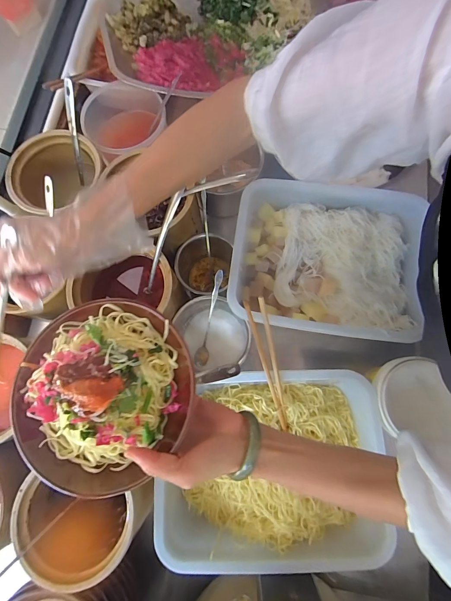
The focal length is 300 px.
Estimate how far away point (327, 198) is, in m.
0.50
